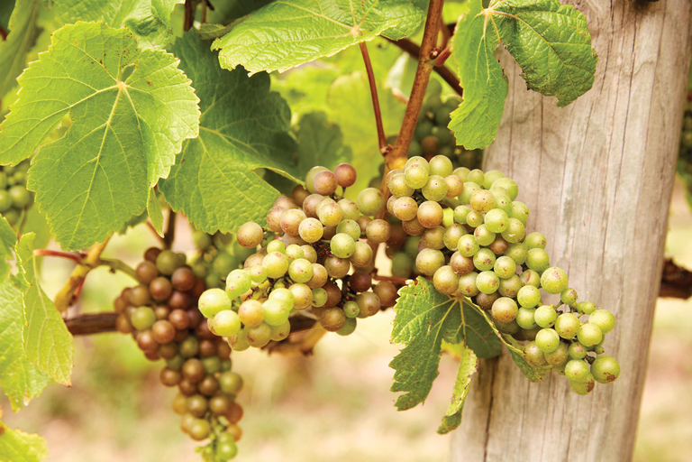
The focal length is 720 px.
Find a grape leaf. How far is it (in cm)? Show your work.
Position in the image: (228, 145)
Opposite edges: (206, 44), (230, 230)
Apparent span = √((230 − 206)² + (230 − 44)²) = 188 px
Real span ≈ 9.6 cm
Depth = focal length × real span / apparent span = 720 × 9.6 / 188 = 36.8 cm
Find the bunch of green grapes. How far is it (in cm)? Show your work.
Position in the image: (500, 265)
Opposite edges: (406, 162), (610, 381)
Apparent span = √((610 − 406)² + (381 − 162)²) = 299 px
Real span ≈ 13.5 cm
Depth = focal length × real span / apparent span = 720 × 13.5 / 299 = 32.5 cm
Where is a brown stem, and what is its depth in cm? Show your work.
Position in the image: (374, 97)
Opposite edges: (363, 41), (384, 152)
Apparent span = √((384 − 363)² + (152 − 41)²) = 113 px
Real span ≈ 5.8 cm
Depth = focal length × real span / apparent span = 720 × 5.8 / 113 = 37.0 cm
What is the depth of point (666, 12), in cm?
35.0
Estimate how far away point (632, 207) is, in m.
0.36
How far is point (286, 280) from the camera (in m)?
0.32
